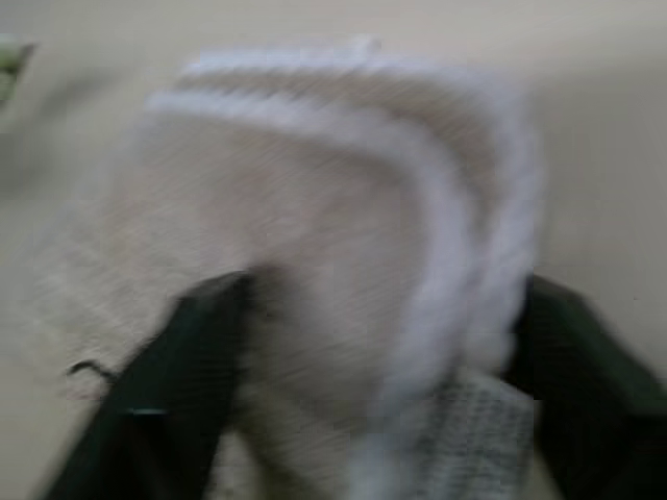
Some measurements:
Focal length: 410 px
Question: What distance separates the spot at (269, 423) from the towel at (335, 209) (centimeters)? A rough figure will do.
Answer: ~5 centimeters.

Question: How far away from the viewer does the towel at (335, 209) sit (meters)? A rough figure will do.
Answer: ~0.09 meters.

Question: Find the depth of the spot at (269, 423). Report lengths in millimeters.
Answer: ~87 millimeters.

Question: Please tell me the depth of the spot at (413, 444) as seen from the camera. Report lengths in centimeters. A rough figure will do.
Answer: ~7 centimeters.

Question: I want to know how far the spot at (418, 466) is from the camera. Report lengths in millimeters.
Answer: ~69 millimeters.

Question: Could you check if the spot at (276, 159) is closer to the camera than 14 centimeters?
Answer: Yes.

